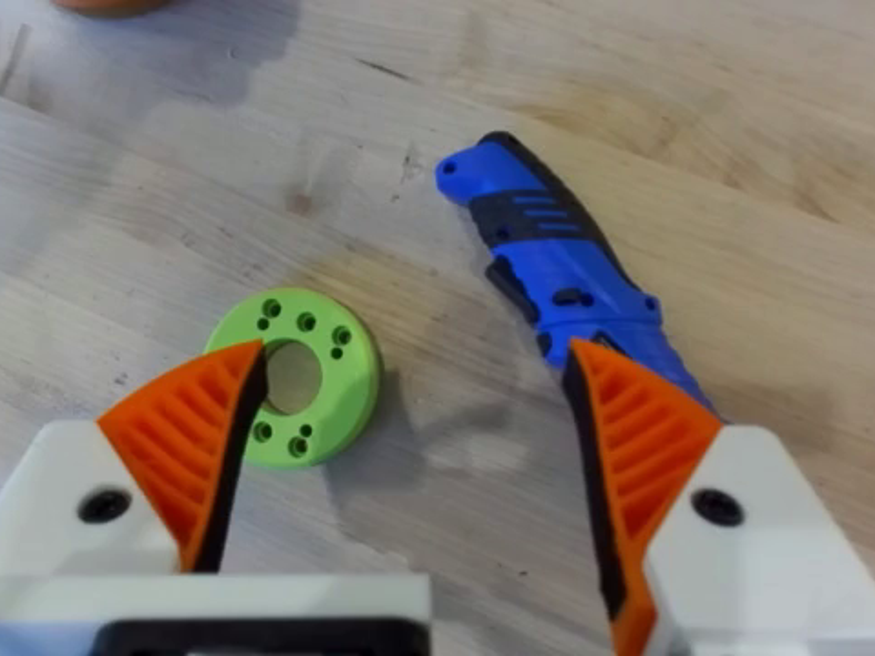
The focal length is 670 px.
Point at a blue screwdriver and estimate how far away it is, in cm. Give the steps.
Location: (558, 261)
Endpoints: (525, 320), (615, 256)
Span in the image = sqrt((615 - 525)^2 + (320 - 256)^2) = 110 px
Physical span ≈ 4.9 cm
Distance from the camera = focal length * physical span / span in the image = 670 * 4.9 / 110 = 29.8 cm
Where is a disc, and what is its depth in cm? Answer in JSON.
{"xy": [294, 379], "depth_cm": 33.5}
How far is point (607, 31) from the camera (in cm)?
34.1
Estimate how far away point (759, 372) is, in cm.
30.9
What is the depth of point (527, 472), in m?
0.32
